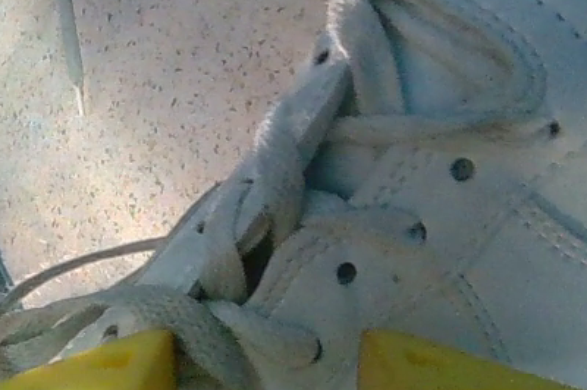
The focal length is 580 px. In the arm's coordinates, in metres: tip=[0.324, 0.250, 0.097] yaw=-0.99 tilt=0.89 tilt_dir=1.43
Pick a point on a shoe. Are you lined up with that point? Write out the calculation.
Shoe: at (549, 79)
Where the gripper would land, going straight down: (266, 358)
Offset right in the image ~ 0.040 m
Offset up in the image ~ 0.043 m
Image right, in the arm's axes = (cos(yaw), sin(yaw)) = (cos(-0.99), sin(-0.99)) = (0.549, -0.836)
Image up, in the arm's axes = (-sin(yaw), cos(yaw)) = (0.836, 0.549)
Move = offset right * image right + offset up * image up = 0.040 * (0.549, -0.836) + 0.043 * (0.836, 0.549) = (0.058, -0.010) m
New position = tip + move = (0.324, 0.250) + (0.058, -0.010) = (0.382, 0.240) m
Distance to move = sqrt(0.058**2 + (-0.010)**2) = 0.059 m
Lined up (within 0.02 m)? 0.059 >= 0.02, so no
